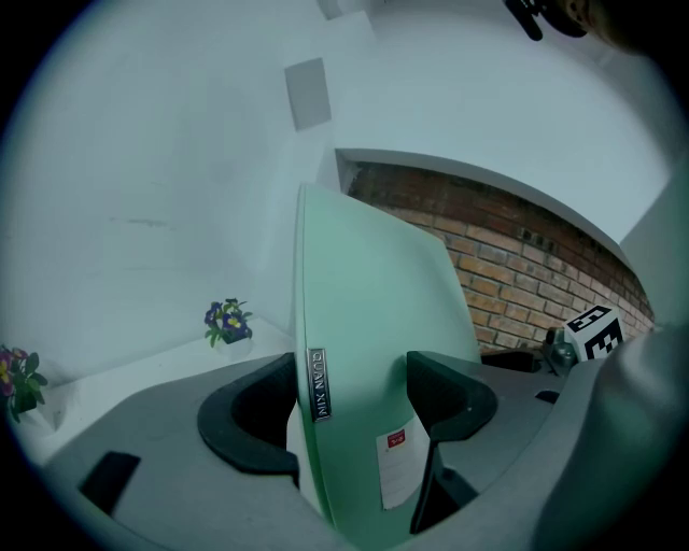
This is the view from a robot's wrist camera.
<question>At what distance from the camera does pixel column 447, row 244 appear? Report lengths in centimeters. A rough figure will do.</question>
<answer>53 centimeters</answer>
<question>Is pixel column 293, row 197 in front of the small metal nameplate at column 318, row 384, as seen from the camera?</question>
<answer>no</answer>
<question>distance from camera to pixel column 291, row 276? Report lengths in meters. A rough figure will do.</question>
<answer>0.51 meters</answer>
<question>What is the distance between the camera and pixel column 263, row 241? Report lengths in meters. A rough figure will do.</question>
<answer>0.52 meters</answer>
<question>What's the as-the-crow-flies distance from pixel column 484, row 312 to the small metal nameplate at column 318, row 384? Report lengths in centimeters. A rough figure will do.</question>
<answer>67 centimeters</answer>
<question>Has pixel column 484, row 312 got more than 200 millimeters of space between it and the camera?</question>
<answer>yes</answer>
